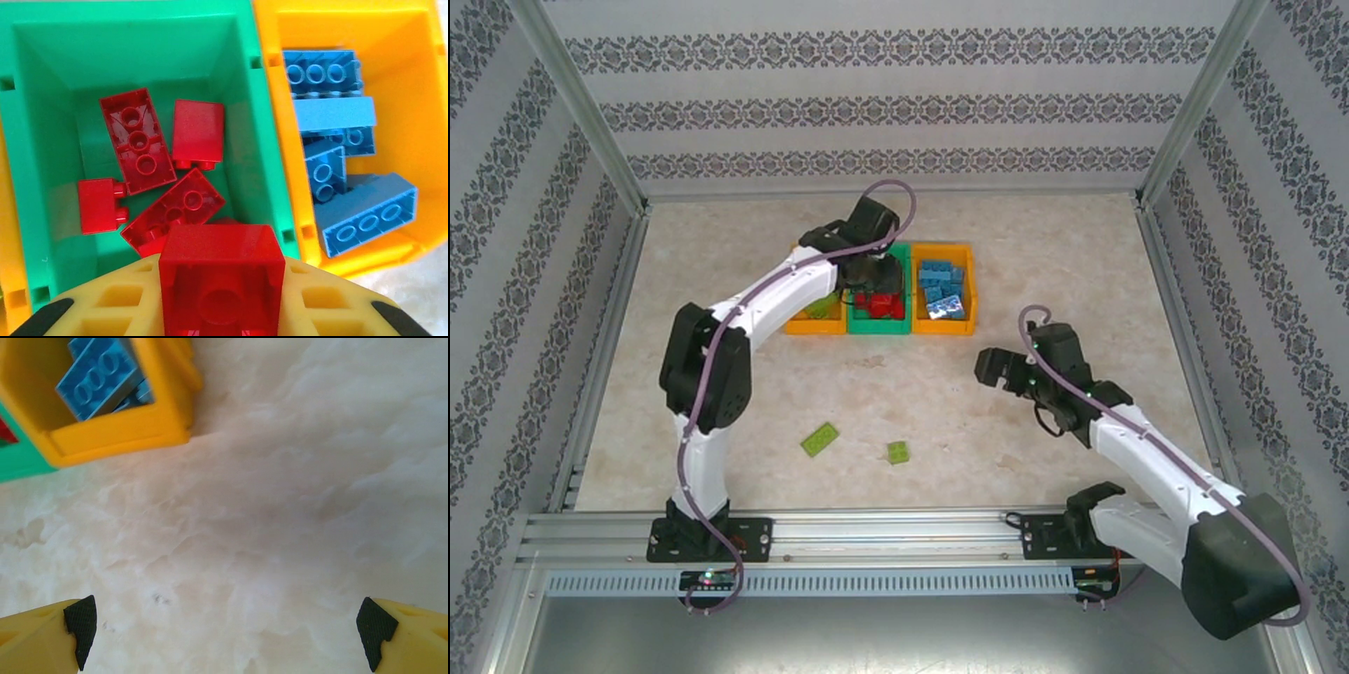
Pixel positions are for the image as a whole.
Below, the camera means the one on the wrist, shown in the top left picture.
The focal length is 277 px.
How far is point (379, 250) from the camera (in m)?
0.19
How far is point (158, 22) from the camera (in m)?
0.13
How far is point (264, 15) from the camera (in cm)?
13.9
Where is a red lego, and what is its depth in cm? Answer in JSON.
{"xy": [221, 276], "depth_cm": 6.7}
